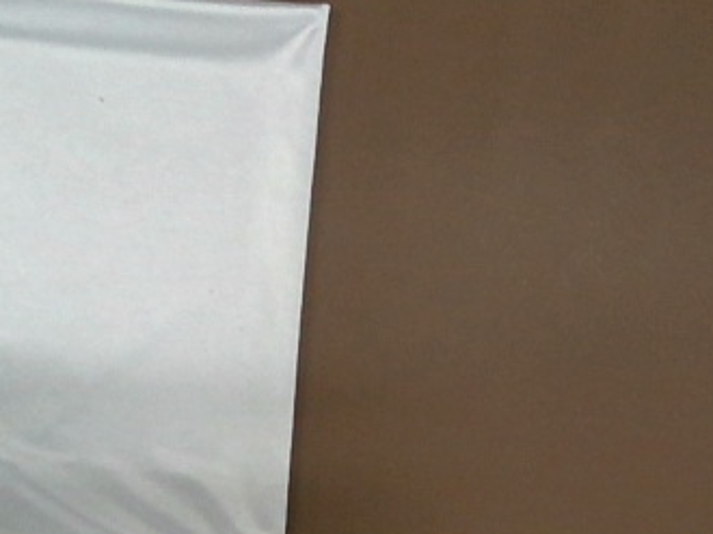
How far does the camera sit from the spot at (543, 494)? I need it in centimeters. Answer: 58.0 centimeters.
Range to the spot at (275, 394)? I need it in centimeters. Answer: 59.2 centimeters.
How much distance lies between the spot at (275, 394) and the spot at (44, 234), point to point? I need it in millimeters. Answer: 193 millimeters.
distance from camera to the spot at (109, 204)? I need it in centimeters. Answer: 60.4 centimeters.
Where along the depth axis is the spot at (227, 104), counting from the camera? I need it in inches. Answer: 23.6 inches.
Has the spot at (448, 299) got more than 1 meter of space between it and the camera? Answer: No.
